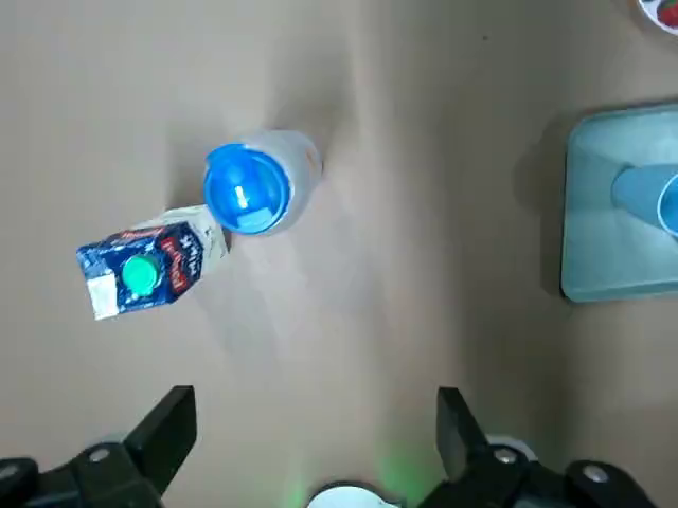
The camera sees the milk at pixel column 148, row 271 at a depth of 14.7 inches.
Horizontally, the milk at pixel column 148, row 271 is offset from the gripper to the left.
